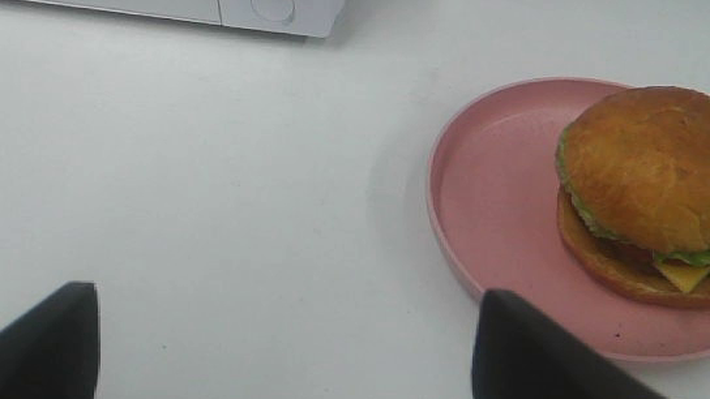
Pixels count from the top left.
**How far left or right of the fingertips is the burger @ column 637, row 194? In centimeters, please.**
right by 17.1

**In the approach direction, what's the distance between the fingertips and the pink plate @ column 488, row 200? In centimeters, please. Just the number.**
28.4

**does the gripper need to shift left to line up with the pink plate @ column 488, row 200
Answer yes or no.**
No

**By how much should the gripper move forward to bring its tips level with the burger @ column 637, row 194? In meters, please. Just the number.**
0.187

